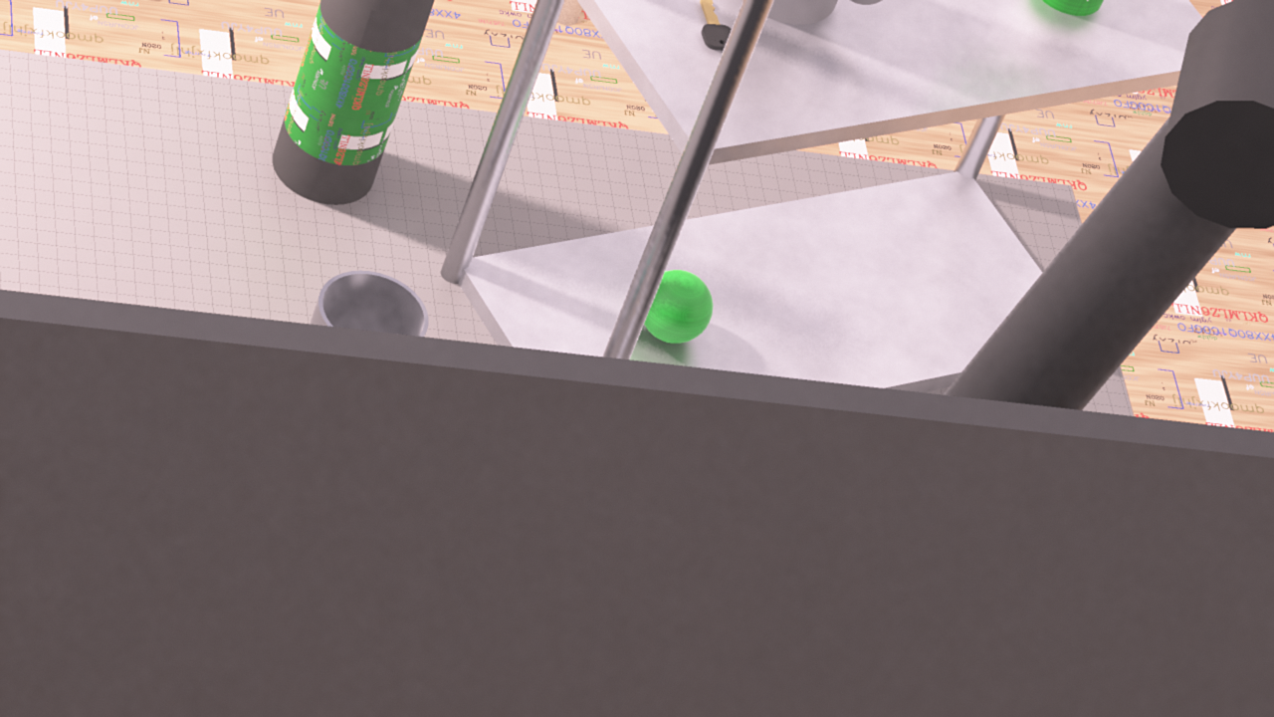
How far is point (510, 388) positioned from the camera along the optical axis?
93.87 inches

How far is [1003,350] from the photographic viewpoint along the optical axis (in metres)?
2.94

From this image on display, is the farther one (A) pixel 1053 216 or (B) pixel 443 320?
(A) pixel 1053 216

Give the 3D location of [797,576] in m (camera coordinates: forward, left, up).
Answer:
(2.520, -0.088, -0.119)

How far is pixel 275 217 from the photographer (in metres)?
3.30

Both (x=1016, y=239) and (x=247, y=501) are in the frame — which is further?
(x=1016, y=239)

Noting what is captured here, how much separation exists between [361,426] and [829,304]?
3.386 ft

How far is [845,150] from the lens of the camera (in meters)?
4.67

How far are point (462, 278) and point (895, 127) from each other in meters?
0.37

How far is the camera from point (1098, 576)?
8.374 feet

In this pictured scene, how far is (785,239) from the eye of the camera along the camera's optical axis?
341.7 centimetres

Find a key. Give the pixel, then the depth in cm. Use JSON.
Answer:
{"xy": [714, 28], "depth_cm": 309.3}

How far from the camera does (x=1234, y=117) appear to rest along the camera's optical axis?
2740 millimetres

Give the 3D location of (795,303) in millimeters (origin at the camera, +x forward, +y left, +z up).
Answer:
(3371, -116, 40)

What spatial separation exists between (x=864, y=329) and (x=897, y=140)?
1347 mm

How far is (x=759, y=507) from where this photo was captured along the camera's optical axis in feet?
8.12

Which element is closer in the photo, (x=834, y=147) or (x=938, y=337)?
(x=938, y=337)

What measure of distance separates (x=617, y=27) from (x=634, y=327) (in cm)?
20.2
